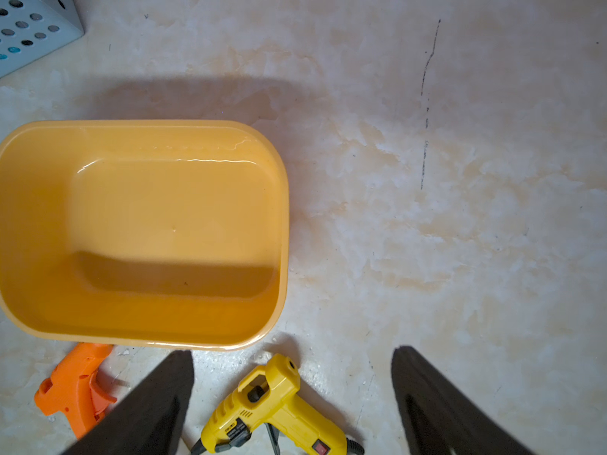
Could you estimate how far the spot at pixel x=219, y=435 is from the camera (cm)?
23.9 cm.
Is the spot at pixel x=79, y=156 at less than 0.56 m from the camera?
Yes.
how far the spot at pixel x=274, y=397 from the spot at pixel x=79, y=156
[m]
0.289 m.
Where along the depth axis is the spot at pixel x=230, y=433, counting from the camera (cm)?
23.9 cm.
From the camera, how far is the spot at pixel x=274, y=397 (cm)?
23.9 cm.
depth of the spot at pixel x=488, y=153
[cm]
25.3 cm.
